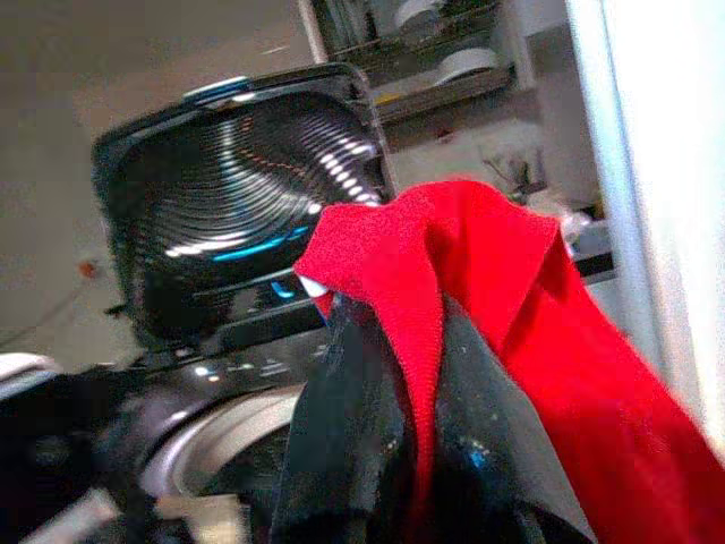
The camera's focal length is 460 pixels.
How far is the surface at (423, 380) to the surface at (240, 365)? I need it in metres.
Looks like 0.822 metres.
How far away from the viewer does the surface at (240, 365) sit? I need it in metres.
About 0.834 metres from the camera.
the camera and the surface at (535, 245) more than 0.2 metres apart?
no
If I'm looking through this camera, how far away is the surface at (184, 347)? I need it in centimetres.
Maybe 78.9 centimetres.
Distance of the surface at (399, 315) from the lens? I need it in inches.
Estimated at 2.7 inches.
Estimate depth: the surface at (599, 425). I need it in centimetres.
Roughly 8.6 centimetres from the viewpoint.
